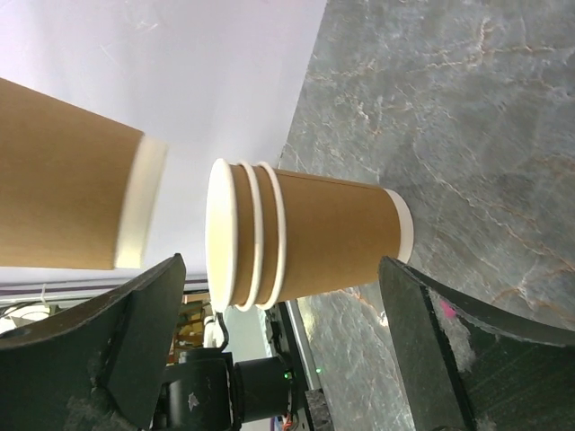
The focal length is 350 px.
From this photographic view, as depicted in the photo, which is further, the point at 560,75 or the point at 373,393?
the point at 373,393

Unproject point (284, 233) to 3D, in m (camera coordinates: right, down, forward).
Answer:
(-0.001, 0.008, 0.174)

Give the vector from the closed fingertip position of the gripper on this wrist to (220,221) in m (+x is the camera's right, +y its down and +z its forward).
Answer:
(-0.037, -0.018, 0.060)

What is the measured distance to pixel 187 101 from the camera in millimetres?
458

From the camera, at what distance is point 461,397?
0.082 metres

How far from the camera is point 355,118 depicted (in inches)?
11.18

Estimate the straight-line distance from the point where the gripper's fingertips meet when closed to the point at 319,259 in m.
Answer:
0.044

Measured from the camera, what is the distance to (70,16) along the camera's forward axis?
36.0 cm

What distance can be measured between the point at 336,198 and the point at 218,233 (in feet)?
0.241

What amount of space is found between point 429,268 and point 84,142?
0.187 m

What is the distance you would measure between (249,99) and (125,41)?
16.0cm

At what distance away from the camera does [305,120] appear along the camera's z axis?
0.382m

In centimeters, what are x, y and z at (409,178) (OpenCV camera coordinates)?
(7.8, -2.4, 22.3)

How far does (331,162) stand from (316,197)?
0.449 feet

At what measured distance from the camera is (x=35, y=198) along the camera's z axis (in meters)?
0.123

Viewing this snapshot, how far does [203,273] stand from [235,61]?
46.3 cm

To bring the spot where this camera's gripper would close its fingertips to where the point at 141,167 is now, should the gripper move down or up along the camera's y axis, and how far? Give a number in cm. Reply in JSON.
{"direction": "up", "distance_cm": 4.0}

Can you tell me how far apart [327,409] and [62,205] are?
11.90 inches

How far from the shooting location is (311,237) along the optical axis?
7.21 inches

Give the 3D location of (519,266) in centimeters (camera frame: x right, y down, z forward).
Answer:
(10.3, 2.2, 15.4)

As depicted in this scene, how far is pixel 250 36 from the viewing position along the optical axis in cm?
41.4

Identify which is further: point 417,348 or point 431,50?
point 431,50

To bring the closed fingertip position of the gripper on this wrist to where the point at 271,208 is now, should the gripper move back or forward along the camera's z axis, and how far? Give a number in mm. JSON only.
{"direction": "forward", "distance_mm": 27}

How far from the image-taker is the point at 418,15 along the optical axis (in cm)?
21.3

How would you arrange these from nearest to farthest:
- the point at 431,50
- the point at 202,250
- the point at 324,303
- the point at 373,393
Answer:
the point at 431,50 < the point at 373,393 < the point at 324,303 < the point at 202,250

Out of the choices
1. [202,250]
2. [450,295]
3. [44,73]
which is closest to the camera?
[450,295]

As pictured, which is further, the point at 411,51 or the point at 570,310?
the point at 411,51
